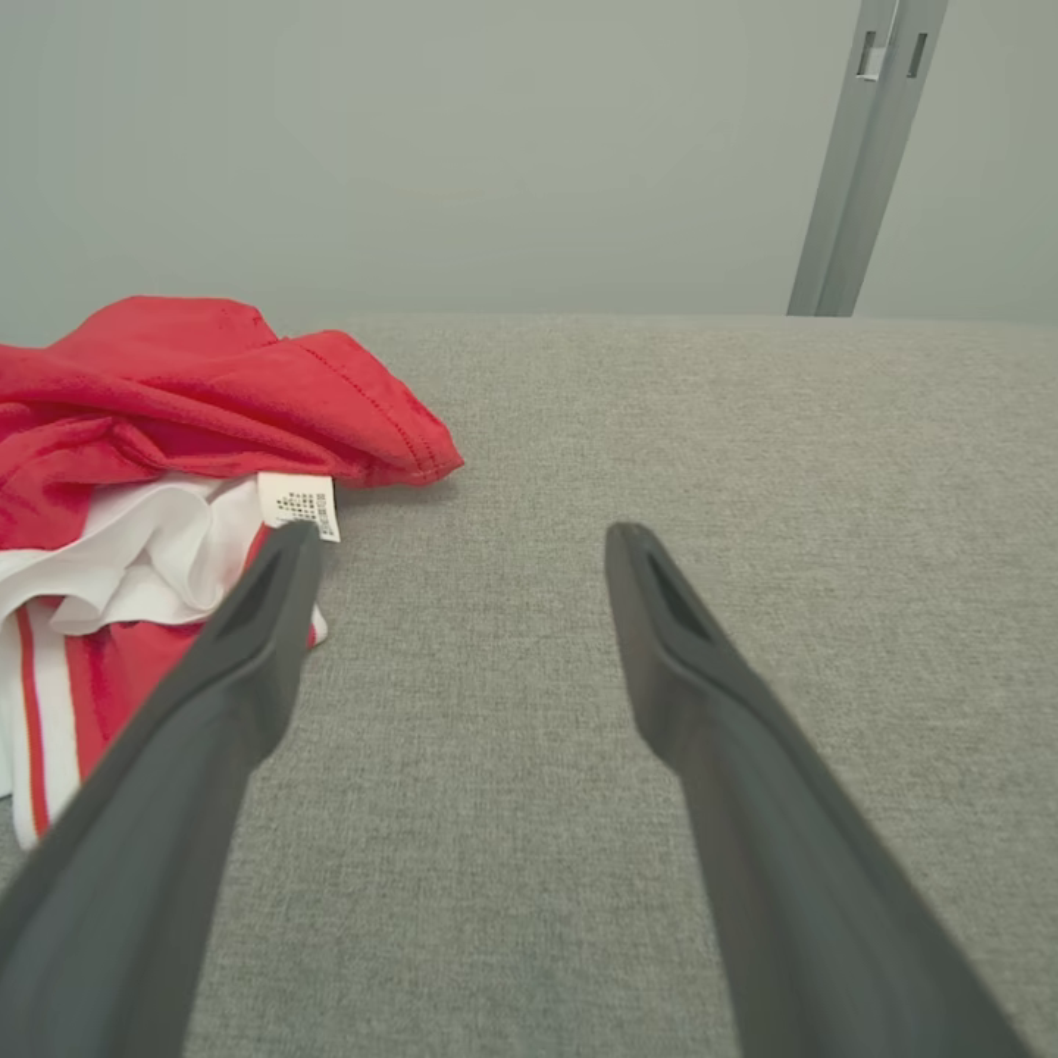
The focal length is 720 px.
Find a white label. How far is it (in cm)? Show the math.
Position in the image: (294, 494)
Opposite edges: (260, 504), (334, 509)
Apparent size = sqrt((334 - 260)^2 + (509 - 504)^2) = 74 px
Physical size ≈ 2.5 cm
Distance from the camera = focal length * physical size / apparent size = 720 * 2.5 / 74 = 24.3 cm
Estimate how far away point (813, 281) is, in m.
0.715
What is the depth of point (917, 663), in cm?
20.9
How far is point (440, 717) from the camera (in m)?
0.204
